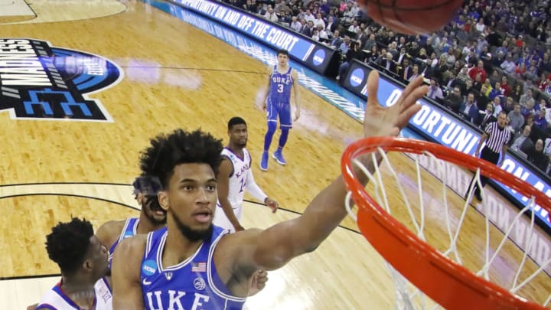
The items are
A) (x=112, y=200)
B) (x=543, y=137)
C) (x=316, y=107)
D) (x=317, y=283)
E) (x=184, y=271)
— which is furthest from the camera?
(x=316, y=107)

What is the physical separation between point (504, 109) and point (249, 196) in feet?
16.9

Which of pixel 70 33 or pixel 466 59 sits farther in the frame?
pixel 70 33

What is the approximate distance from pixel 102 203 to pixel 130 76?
5184 millimetres

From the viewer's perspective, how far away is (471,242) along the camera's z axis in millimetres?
6434

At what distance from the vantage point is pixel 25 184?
6531 mm

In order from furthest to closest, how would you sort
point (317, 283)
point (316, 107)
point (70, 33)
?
1. point (70, 33)
2. point (316, 107)
3. point (317, 283)

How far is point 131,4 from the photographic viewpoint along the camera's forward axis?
18.8 meters

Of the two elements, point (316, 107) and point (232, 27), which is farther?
point (232, 27)

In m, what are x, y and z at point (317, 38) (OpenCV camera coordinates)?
(1.06, -2.89, 14.17)

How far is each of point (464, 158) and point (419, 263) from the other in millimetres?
836

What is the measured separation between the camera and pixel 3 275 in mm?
4918

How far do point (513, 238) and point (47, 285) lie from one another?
5.25 m

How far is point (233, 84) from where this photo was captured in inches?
440

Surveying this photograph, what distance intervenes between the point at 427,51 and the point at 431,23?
9528mm

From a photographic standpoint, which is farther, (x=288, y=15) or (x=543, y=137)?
(x=288, y=15)

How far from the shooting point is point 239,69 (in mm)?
12328

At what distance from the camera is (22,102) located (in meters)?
8.95

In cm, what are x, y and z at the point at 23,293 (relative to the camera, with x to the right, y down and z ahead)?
(-209, 115, 472)

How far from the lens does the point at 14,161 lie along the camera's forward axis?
277 inches

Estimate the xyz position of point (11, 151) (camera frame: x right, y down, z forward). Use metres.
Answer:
(-3.39, -0.04, 7.32)

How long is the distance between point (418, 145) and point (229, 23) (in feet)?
48.8

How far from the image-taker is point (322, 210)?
1.90 meters
